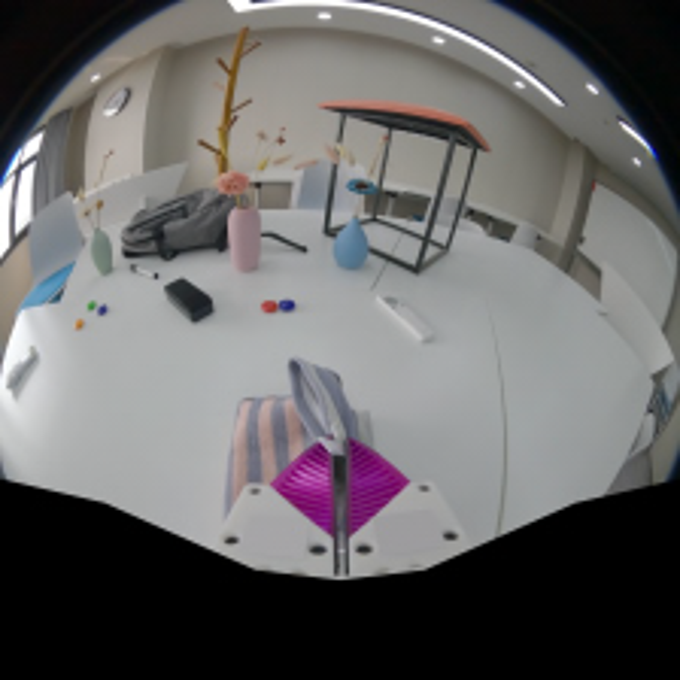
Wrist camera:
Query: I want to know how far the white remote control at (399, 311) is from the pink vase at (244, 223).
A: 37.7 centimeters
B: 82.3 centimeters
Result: A
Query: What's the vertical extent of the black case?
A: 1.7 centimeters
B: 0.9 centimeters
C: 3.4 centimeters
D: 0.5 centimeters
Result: C
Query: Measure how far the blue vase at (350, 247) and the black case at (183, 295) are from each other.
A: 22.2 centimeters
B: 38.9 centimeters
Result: B
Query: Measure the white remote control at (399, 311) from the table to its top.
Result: 1.6 centimeters
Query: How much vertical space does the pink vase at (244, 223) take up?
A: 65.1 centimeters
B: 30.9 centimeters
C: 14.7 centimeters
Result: C
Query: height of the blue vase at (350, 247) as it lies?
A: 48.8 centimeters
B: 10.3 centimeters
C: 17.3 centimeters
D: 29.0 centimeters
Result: B
